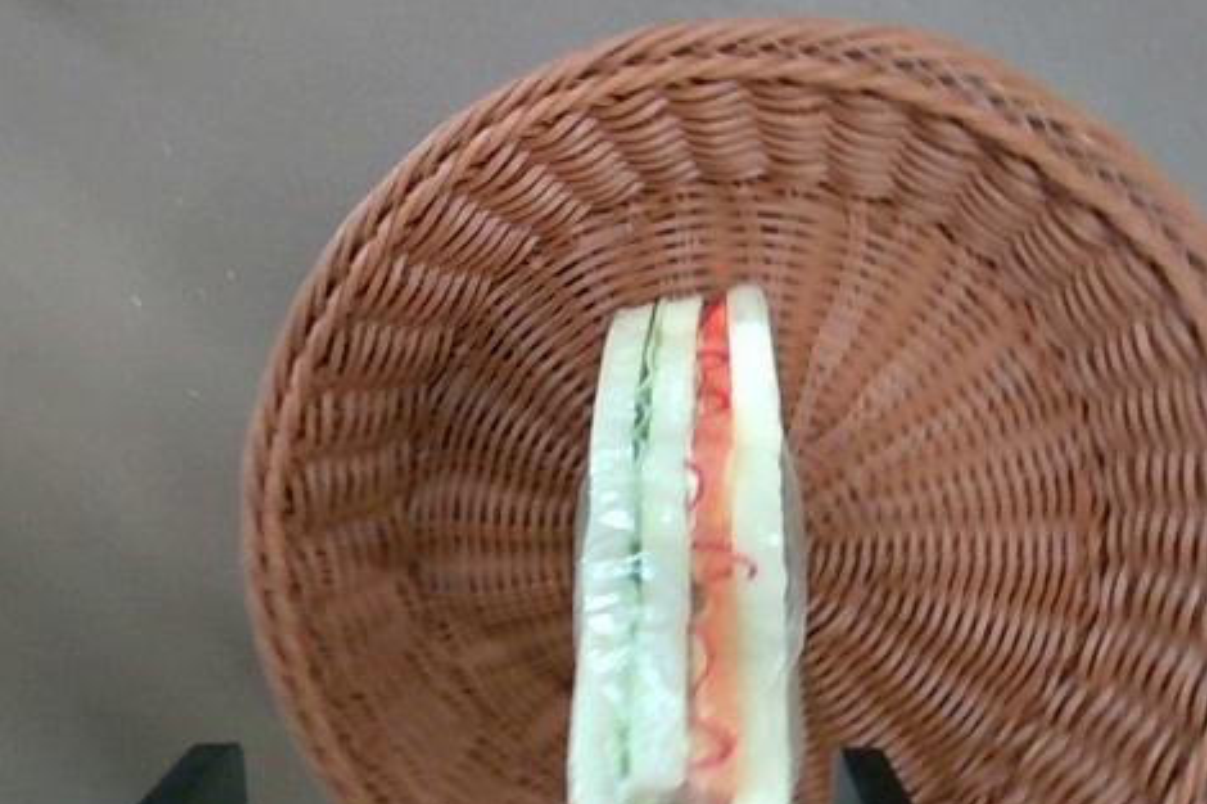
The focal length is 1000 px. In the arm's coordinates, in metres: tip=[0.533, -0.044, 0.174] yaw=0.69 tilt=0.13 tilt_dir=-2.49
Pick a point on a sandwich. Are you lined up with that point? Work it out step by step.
Sandwich: pixel (686, 612)
Spot straight below the gripper: (609, 612)
Gap right in the picture ≈ 0.018 m
Gap up in the picture ≈ 0.000 m
Picture right, in the arm's axes = (cos(yaw), sin(yaw)) = (cos(0.69), sin(0.69)) = (0.771, 0.637)
Picture up, in the arm's axes = (-sin(yaw), cos(yaw)) = (-0.637, 0.771)
Move = gap right * picture right + gap up * picture up = 0.018 * (0.771, 0.637) + 0.000 * (-0.637, 0.771) = (0.014, 0.011) m
New position = tip + move = (0.533, -0.044) + (0.014, 0.011) = (0.547, -0.033) m
Length of the move = sqrt(0.014^2 + 0.011^2) = 0.018 m
Lined up (within 0.02 m)? 0.018 < 0.02, so yes
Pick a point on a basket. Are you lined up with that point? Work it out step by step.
Basket: pixel (437, 250)
Spot straight below the gripper: (609, 612)
Gap right in the picture ≈ -0.056 m
Gap up in the picture ≈ 0.086 m
Picture right, in the arm's axes = (cos(yaw), sin(yaw)) = (cos(0.69), sin(0.69)) = (0.771, 0.637)
Picture up, in the arm's axes = (-sin(yaw), cos(yaw)) = (-0.637, 0.771)
Move = gap right * picture right + gap up * picture up = -0.056 * (0.771, 0.637) + 0.086 * (-0.637, 0.771) = (-0.098, 0.031) m
New position = tip + move = (0.533, -0.044) + (-0.098, 0.031) = (0.435, -0.013) m
Length of the move = sqrt((-0.098)^2 + 0.031^2) = 0.103 m
Lined up (within 0.02 m)? 0.103 >= 0.02, so no
